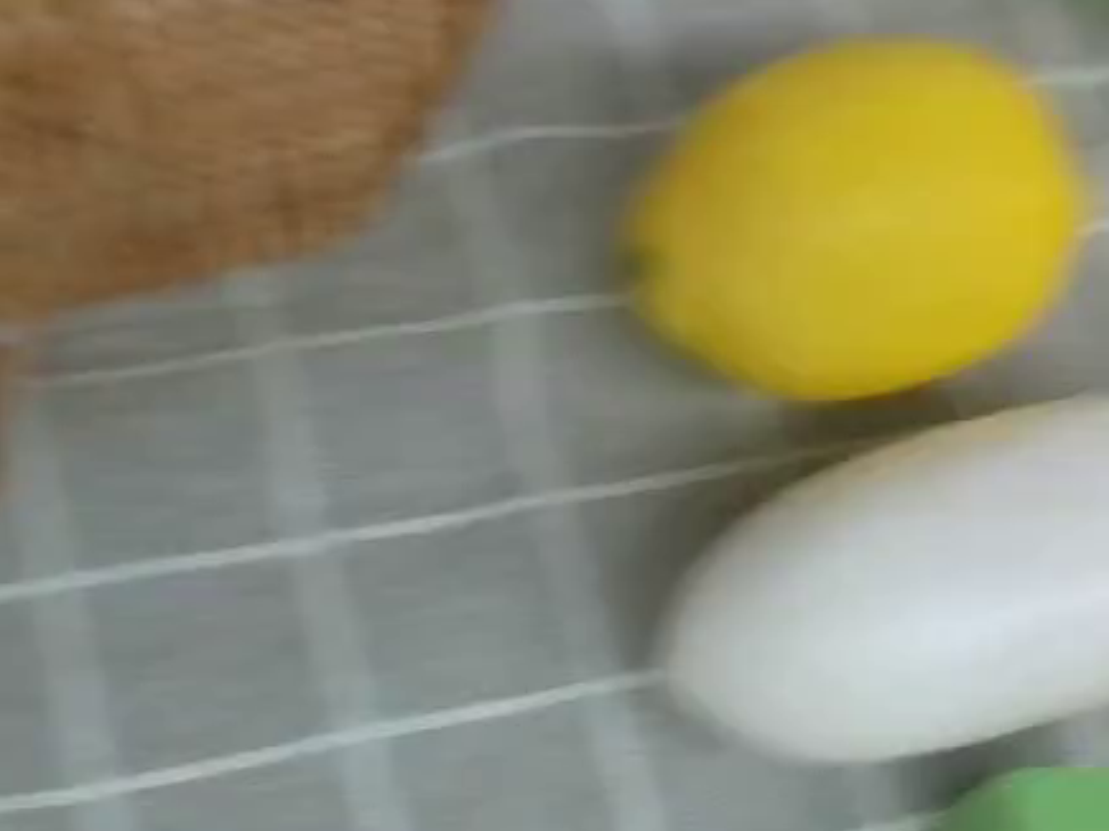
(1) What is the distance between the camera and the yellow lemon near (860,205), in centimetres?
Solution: Roughly 41.7 centimetres.
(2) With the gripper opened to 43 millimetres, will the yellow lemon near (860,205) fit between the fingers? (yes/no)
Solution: No.
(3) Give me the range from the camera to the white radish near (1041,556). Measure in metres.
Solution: The depth is 0.407 metres.
